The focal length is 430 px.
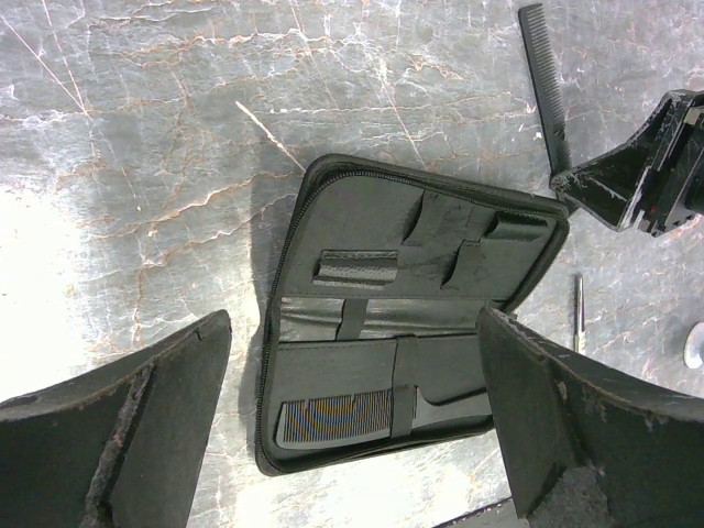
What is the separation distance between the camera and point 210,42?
0.755ft

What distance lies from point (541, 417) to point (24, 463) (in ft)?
0.314

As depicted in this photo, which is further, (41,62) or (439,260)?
(439,260)

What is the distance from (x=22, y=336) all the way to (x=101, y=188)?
82 mm

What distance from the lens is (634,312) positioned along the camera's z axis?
49.4 centimetres

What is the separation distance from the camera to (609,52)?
0.396 metres

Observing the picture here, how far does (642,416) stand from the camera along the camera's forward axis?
0.063 m

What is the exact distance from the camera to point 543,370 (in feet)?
0.314

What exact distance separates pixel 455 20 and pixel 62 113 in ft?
0.841

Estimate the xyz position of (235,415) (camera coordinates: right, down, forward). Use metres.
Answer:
(-0.078, 0.095, 0.273)

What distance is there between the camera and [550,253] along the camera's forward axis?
0.341 meters

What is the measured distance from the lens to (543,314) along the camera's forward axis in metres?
0.411

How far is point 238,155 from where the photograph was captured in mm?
247

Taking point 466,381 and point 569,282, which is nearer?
point 466,381

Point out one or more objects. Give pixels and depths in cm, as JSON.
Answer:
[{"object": "handled black comb", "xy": [363, 416], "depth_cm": 30.8}]

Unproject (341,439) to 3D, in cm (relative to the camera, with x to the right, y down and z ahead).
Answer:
(-1.2, 12.1, 29.9)

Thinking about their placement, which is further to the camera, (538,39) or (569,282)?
(569,282)

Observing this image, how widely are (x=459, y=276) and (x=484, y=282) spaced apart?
2.9cm
